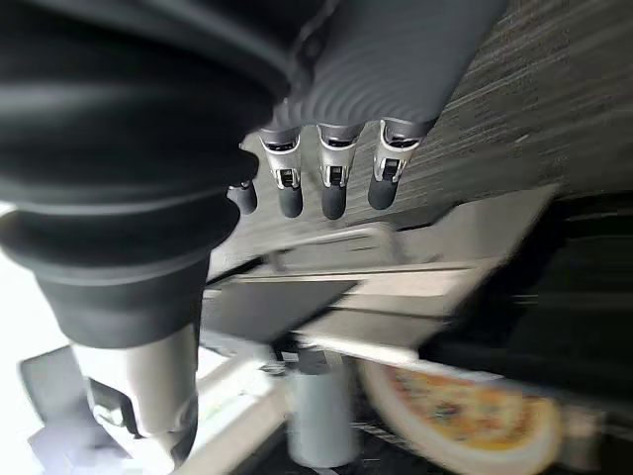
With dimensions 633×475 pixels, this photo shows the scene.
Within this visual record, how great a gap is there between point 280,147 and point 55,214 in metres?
0.110

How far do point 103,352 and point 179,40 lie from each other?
0.065 meters

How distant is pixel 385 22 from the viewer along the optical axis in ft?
0.205

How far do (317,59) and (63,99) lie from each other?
1.88 inches

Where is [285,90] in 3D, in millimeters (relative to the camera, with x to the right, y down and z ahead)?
(-4, -36, 69)

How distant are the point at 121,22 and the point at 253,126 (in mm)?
29

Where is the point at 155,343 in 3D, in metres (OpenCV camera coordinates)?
(-0.034, 0.021, 0.073)

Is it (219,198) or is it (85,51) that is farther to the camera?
(219,198)

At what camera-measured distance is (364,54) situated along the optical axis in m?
0.069

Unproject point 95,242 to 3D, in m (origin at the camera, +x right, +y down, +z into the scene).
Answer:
(-0.034, -0.002, 0.051)

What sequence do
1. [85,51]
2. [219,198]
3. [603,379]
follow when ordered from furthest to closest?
[603,379] → [219,198] → [85,51]

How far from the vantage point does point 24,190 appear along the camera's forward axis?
0.044 meters

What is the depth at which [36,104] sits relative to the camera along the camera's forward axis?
0.040 metres

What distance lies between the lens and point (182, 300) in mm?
70

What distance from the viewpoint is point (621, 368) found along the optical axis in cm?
9.2

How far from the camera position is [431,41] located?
0.221 feet

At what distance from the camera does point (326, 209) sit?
204 mm

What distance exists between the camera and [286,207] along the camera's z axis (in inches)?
7.99

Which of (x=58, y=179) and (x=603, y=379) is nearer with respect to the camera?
(x=58, y=179)

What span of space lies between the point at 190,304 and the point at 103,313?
18 mm

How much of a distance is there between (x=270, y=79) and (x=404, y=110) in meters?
0.047

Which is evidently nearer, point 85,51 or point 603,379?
point 85,51

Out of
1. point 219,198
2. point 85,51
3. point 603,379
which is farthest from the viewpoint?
point 603,379
